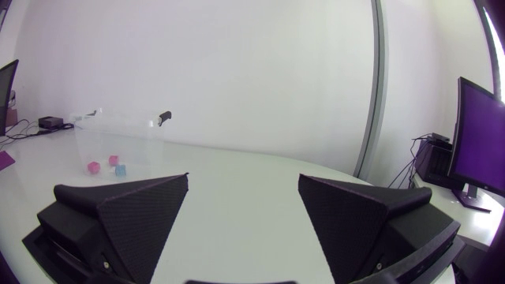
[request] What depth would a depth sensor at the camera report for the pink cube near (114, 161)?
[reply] 14.4 inches, roughly.
